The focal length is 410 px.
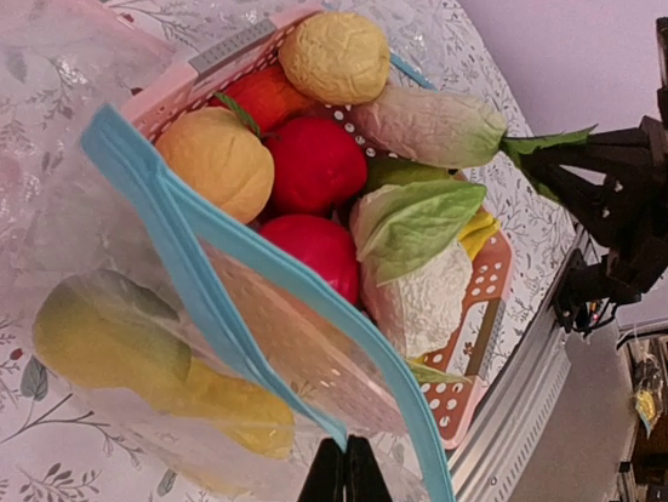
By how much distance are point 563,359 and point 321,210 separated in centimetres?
50.3

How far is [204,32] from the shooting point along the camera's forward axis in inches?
12.45

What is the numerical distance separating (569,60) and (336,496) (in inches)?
33.01

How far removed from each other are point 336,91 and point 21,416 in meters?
0.283

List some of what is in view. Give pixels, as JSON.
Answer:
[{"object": "zip-top bag", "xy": [298, 346]}]

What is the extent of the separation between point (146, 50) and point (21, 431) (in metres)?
0.277

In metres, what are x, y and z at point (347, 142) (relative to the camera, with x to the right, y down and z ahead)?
(0.009, -0.075, 0.281)

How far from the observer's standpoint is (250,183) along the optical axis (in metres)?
0.228

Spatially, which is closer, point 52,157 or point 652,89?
point 52,157

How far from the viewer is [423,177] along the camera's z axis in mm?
297

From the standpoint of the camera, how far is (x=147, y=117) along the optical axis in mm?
191

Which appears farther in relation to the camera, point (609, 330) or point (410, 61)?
point (609, 330)

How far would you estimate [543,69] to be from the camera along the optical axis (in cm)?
68.8

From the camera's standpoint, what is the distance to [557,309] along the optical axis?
57.8 cm

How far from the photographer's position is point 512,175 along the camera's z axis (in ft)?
1.957

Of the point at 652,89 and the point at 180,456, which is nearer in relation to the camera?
the point at 180,456

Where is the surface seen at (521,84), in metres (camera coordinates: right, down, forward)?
(0.380, -0.337, 0.732)

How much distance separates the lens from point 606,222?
209mm
